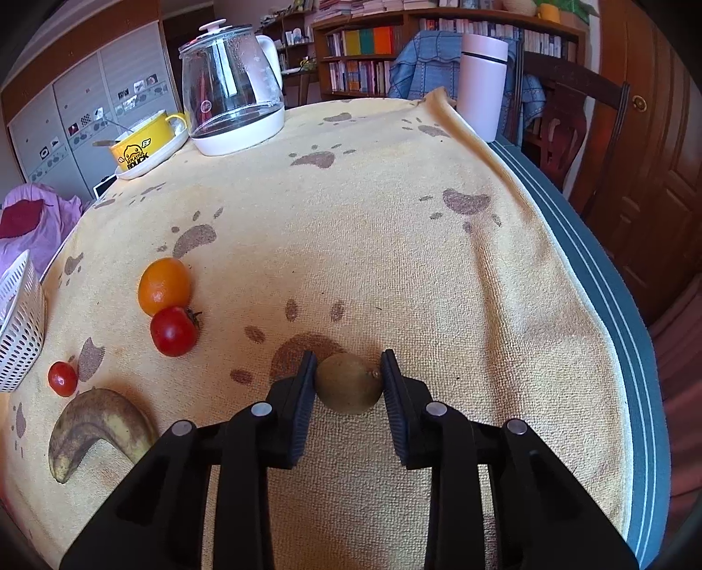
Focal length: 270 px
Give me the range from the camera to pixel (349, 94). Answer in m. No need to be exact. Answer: 1.39 m
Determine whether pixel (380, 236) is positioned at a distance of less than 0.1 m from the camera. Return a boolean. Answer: false
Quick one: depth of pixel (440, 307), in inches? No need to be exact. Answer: 6 in
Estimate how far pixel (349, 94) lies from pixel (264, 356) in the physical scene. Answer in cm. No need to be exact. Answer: 179 cm
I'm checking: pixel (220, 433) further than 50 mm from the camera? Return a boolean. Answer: true
